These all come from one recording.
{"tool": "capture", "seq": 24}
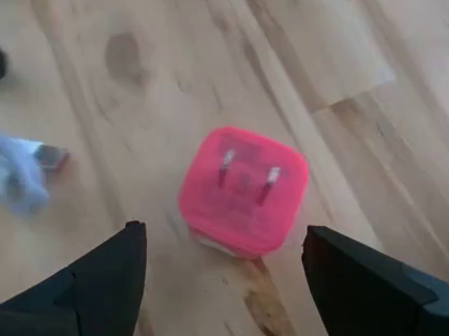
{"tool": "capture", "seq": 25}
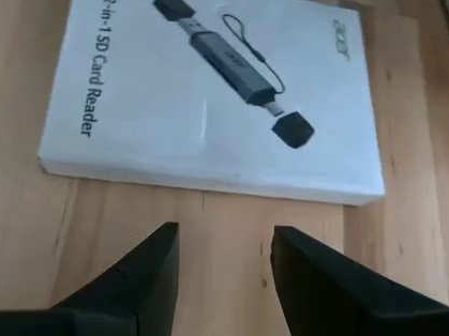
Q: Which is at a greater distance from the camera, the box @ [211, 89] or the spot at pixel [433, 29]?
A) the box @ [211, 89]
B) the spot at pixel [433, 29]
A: B
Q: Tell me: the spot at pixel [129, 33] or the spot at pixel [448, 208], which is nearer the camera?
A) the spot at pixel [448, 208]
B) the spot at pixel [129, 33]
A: B
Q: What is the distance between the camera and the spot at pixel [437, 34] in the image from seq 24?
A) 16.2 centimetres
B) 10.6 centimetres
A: A
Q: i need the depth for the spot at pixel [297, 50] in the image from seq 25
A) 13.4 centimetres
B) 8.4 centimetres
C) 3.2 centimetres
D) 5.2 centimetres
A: A
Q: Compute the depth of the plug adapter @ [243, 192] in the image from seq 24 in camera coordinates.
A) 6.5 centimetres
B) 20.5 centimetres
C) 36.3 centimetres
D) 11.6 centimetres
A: D
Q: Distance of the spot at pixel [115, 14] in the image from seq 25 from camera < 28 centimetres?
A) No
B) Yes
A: B
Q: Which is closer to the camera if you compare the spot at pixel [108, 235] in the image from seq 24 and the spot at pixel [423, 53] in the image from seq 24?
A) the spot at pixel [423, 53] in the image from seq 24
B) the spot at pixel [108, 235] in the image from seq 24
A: B
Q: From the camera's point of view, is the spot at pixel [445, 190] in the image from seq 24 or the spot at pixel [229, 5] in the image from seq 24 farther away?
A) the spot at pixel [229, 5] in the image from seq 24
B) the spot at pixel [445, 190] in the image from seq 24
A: A
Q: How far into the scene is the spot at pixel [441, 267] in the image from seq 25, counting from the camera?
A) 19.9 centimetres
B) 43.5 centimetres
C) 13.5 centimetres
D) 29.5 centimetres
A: C
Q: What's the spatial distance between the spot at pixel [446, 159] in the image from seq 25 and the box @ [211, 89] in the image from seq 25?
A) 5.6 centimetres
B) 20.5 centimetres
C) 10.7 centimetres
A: C
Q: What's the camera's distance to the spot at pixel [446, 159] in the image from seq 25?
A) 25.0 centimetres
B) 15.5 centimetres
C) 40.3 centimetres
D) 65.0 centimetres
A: B
